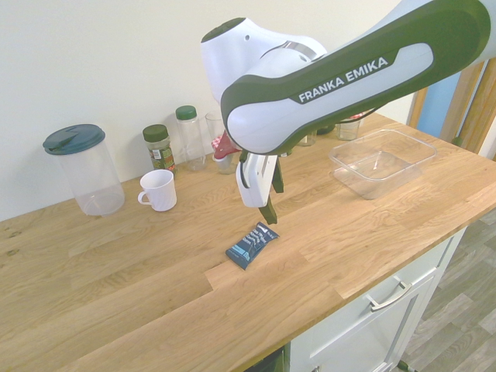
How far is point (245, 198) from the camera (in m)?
0.488
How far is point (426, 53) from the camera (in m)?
0.238
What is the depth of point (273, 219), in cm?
58.5
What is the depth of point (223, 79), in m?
0.420
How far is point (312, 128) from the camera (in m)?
0.316
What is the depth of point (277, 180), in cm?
63.5
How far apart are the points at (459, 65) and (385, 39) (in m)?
0.060
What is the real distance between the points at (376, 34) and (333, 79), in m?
0.047
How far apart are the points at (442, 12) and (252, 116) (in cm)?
18.0
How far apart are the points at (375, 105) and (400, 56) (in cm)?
4.6
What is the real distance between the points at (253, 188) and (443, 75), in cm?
28.6
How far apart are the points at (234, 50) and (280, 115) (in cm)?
13.7
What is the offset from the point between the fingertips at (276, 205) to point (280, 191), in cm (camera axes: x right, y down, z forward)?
1.1, -3.0, 2.5
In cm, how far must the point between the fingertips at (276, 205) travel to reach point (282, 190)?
4.1
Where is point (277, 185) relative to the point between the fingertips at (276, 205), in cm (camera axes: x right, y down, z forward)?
0.3, -4.2, 1.6
